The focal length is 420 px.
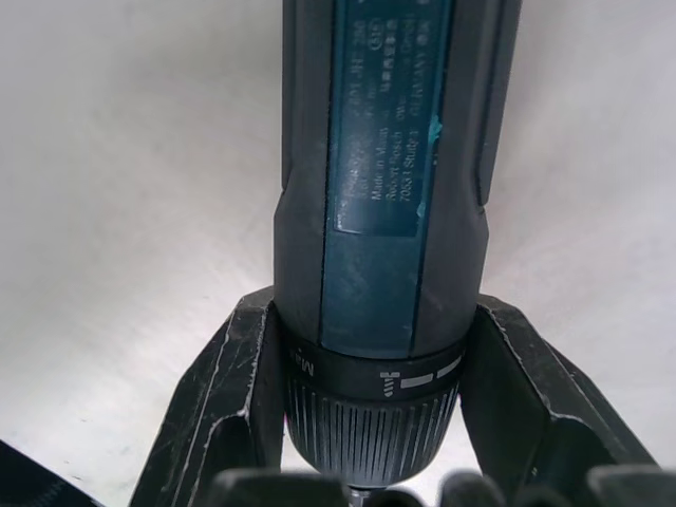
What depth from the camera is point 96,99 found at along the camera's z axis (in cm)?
8.5

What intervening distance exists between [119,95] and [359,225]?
60 mm

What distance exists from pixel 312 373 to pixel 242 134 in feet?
0.165

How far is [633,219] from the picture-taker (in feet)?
0.287

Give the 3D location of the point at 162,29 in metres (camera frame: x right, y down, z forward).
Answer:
(-0.034, -0.043, 0.078)

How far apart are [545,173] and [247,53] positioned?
0.212 ft

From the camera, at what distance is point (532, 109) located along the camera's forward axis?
0.262 feet

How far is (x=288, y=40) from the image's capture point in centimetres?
6.2

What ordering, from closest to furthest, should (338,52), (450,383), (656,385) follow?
1. (338,52)
2. (450,383)
3. (656,385)

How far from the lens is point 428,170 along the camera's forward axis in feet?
0.196

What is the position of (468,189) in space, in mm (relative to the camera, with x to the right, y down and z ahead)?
(19, -10, 63)

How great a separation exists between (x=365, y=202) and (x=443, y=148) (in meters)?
0.013

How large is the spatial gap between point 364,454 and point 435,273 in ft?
0.127

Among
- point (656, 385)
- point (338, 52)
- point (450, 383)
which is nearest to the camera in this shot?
point (338, 52)

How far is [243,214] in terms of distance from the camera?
9.4cm

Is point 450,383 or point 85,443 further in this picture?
point 85,443

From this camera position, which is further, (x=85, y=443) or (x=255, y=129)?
(x=85, y=443)

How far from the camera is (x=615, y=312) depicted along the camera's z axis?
97 millimetres

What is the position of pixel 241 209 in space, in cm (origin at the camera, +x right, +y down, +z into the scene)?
(-2.2, -1.0, 9.3)

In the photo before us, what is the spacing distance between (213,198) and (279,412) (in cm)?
4.8

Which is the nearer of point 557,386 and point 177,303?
point 557,386

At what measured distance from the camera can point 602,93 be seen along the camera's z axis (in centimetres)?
7.8

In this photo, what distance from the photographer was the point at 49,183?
3.68 inches
